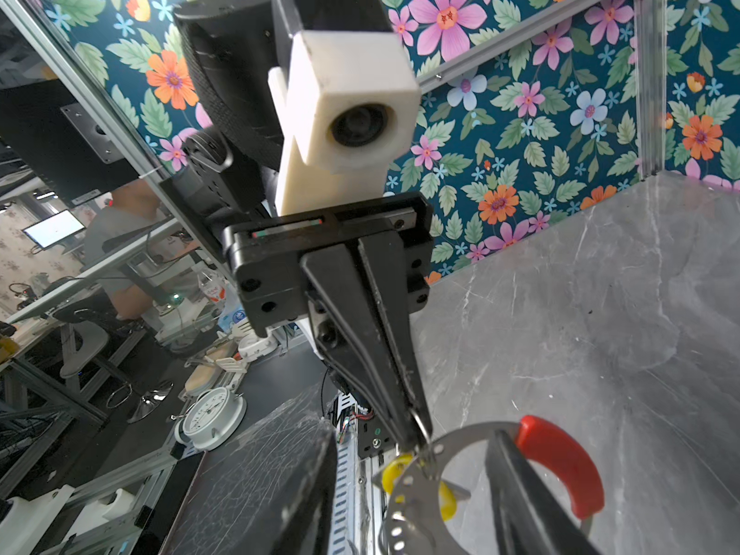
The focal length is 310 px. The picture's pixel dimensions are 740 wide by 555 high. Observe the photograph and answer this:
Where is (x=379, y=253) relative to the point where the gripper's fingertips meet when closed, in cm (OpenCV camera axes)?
(-0.7, -5.8, 4.5)

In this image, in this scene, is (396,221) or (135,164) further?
(135,164)

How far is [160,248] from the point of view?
33.18 inches

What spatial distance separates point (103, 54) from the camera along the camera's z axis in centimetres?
60.2

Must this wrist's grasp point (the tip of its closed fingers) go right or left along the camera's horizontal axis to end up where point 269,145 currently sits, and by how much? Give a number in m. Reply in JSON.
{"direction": "left", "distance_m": 0.066}

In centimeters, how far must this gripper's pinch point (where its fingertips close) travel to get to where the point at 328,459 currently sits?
2.3

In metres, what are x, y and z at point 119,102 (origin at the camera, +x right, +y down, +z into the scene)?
(-0.457, -0.304, 0.637)

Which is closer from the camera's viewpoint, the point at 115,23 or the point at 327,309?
the point at 327,309

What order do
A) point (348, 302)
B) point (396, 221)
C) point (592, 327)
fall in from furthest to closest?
point (592, 327)
point (396, 221)
point (348, 302)

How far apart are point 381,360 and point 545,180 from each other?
0.783 metres

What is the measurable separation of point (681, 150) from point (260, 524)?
943 millimetres

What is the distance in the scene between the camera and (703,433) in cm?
30.2

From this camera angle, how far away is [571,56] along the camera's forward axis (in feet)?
1.952

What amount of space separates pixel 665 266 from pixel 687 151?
0.336m

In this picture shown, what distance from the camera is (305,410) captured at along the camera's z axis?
64.2 cm

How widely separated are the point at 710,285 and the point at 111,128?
1.040 metres

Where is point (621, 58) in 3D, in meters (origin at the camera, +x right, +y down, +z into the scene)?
(0.544, -0.446, 0.593)

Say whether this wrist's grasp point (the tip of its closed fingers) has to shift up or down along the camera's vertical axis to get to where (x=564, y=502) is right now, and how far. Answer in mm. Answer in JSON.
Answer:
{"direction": "down", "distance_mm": 191}

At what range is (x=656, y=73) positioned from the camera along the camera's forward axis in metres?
0.579

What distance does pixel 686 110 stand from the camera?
556 millimetres

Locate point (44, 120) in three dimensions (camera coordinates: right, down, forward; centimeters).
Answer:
(-62.4, -28.8, 69.2)

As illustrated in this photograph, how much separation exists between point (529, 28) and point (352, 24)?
686 mm

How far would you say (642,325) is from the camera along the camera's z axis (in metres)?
0.417

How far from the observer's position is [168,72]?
0.616 meters

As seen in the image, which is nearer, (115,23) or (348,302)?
(348,302)

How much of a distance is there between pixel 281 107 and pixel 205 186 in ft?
0.458

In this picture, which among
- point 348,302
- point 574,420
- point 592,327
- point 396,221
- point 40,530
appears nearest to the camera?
point 348,302
